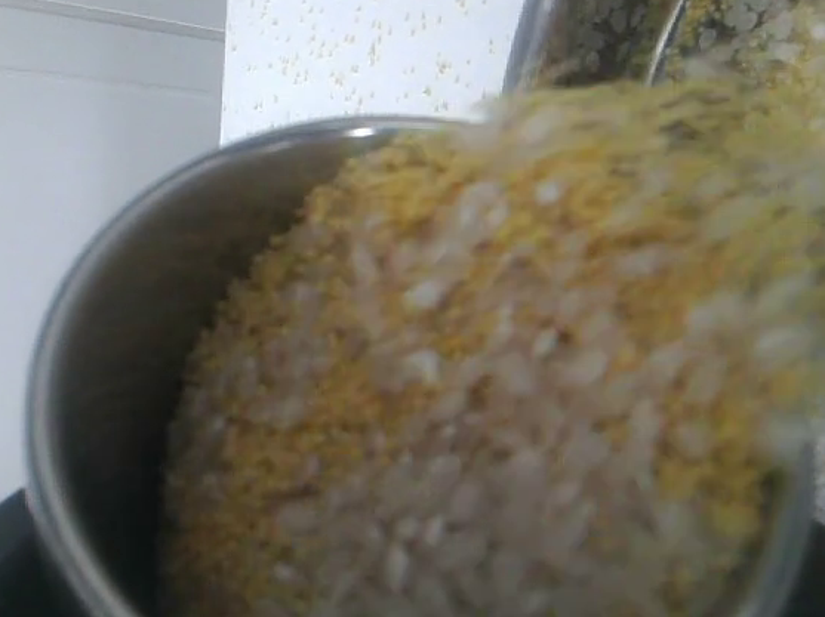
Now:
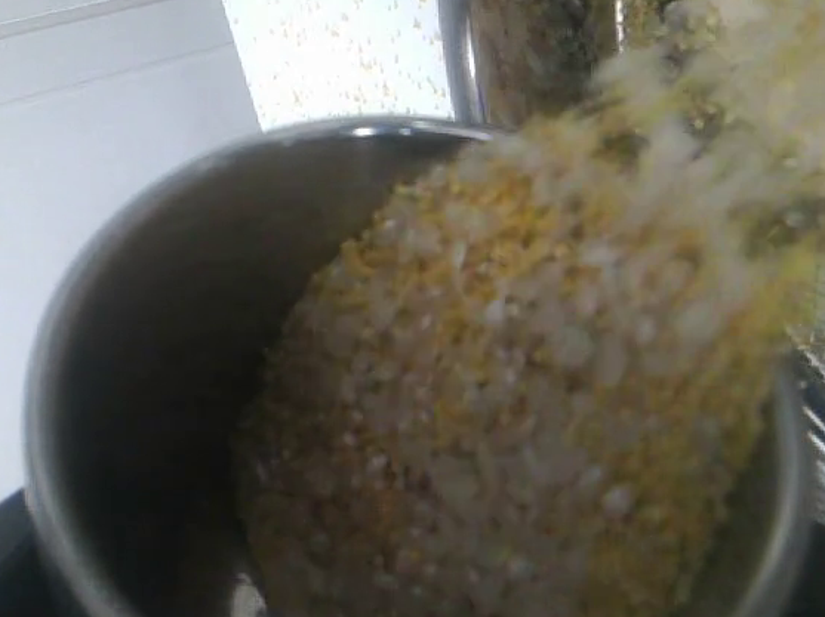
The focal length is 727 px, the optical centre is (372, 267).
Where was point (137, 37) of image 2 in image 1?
[93, 48]
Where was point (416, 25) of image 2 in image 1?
[427, 91]
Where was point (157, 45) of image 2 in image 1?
[111, 63]
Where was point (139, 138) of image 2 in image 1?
[58, 141]
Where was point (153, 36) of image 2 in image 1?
[110, 53]
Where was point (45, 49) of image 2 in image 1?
out of view
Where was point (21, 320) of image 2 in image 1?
out of view
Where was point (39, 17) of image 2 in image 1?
out of view
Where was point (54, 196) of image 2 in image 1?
out of view
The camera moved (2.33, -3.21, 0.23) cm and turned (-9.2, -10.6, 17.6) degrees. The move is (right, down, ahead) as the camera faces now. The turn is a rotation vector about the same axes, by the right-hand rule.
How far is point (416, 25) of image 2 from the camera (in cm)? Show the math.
Match in image 1: (427, 91)
Lens distortion: small
With the camera's turn undone = (427, 91) rotated by (9.2, 10.6, -17.6) degrees = (491, -74)
Shift in y = -74 − 25 = -99 px
Pixels from centre = -74 − 267 = -341 px
Depth = (focal length × move down − pixels from centre × move ahead) ÷ shift = (727 × (-3.21) − (-341) × 0.23) ÷ (-99) = (-2333.67 − (-78.43)) ÷ (-99) = -2255.24 ÷ (-99) = 22.8 cm
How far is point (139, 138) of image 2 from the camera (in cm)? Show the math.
Match in image 1: (58, 141)
Lens distortion: small
With the camera's turn undone = (58, 141) rotated by (9.2, 10.6, -17.6) degrees = (159, 109)
Shift in y = 109 − 138 = -29 px
Pixels from centre = 109 − 267 = -158 px
Depth = (focal length × move down − pixels from centre × move ahead) ÷ shift = (727 × (-3.21) − (-158) × 0.23) ÷ (-29) = (-2333.67 − (-36.34)) ÷ (-29) = -2297.33 ÷ (-29) = 79.2 cm
